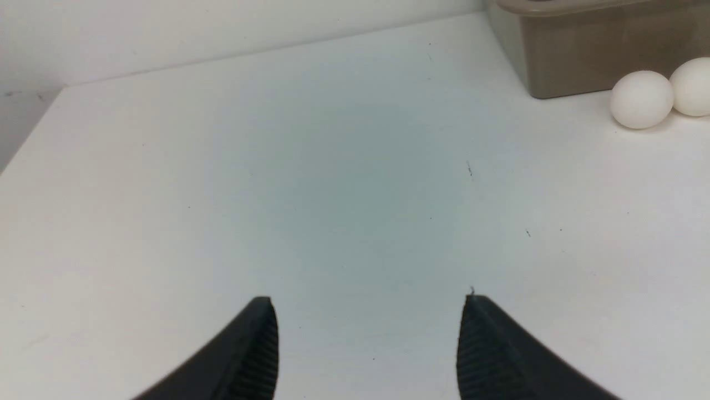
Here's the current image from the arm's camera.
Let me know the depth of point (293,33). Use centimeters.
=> 54.5 centimeters or so.
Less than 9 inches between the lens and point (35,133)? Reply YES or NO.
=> NO
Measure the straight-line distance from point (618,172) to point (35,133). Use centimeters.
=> I'd say 50.2 centimeters.
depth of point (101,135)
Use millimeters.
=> The depth is 458 millimeters.
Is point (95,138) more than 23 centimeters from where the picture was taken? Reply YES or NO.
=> YES
